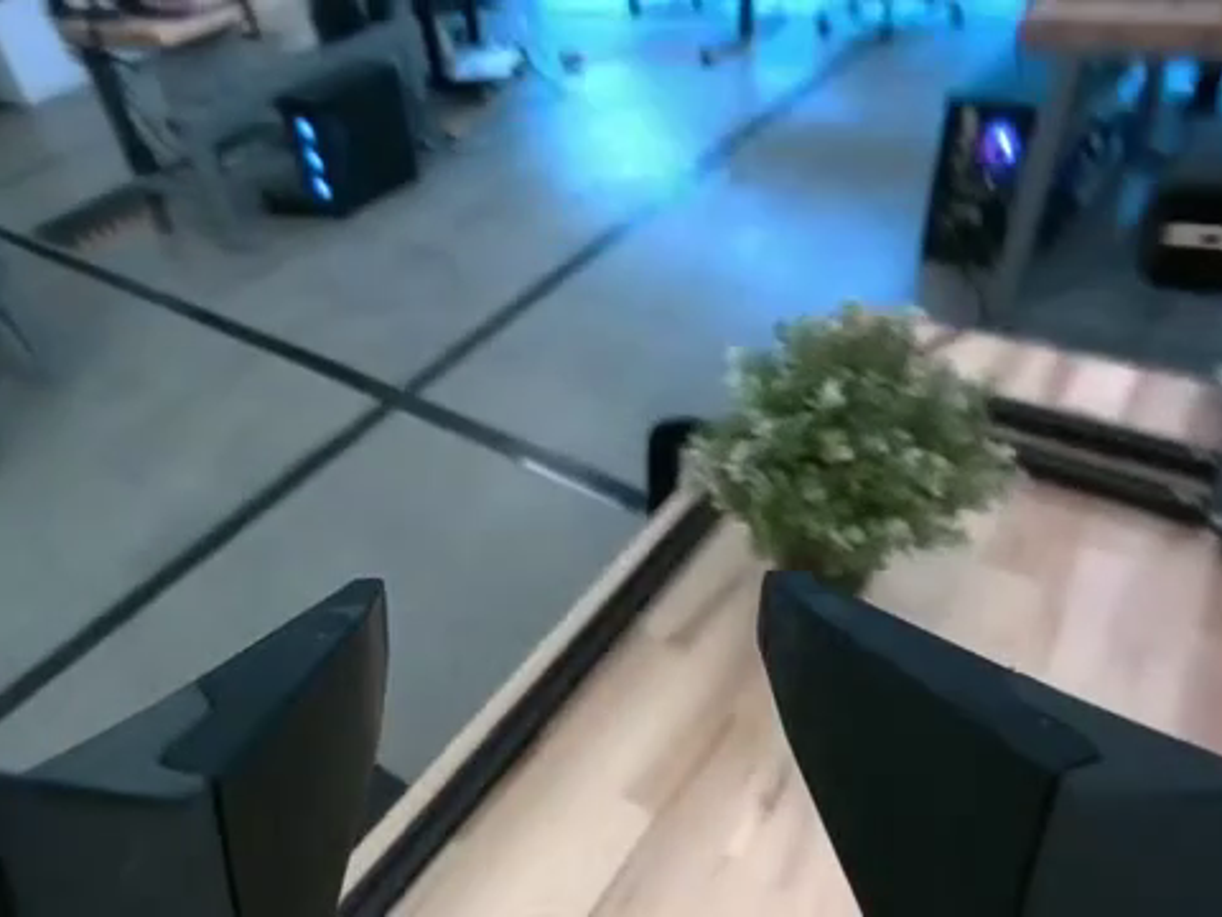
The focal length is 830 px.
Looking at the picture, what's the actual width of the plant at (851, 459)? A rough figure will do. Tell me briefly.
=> 6 inches wide.
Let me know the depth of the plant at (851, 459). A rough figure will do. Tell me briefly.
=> Estimated at 19 inches.
